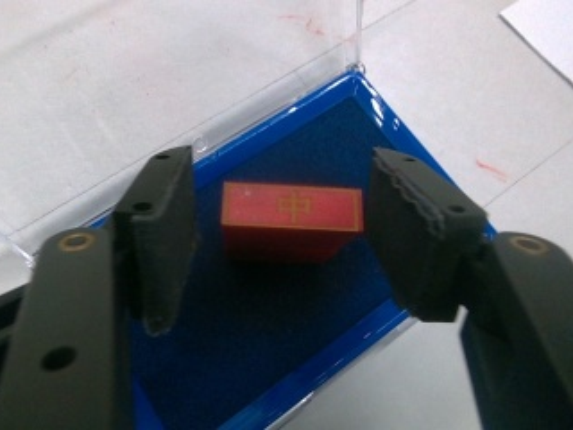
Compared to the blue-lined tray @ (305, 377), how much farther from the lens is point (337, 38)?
2.2 inches

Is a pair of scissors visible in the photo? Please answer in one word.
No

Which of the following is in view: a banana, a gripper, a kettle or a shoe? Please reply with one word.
Gripper

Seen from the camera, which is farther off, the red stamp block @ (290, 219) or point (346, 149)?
point (346, 149)

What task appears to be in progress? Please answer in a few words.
Grasping or placing a small block

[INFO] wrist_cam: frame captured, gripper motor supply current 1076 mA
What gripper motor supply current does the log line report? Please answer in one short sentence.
The reported gripper motor supply current is 1076 mA.

